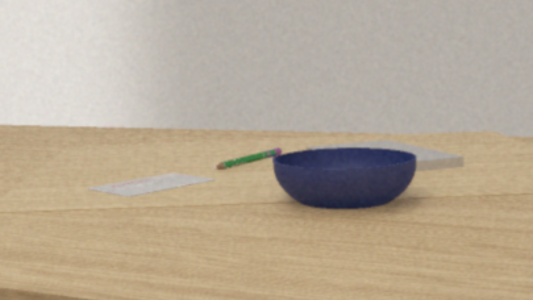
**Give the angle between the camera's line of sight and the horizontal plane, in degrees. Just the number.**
8

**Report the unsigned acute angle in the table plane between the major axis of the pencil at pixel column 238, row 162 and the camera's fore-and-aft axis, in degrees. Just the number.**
33

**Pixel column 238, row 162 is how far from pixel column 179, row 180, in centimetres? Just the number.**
8.0

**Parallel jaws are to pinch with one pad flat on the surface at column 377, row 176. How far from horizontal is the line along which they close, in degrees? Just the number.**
8

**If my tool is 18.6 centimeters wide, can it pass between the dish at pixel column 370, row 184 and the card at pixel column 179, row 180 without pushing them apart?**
No.

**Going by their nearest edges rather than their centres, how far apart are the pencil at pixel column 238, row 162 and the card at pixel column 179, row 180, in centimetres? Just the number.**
2.4

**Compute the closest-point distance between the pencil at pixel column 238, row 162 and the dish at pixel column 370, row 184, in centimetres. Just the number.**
11.8

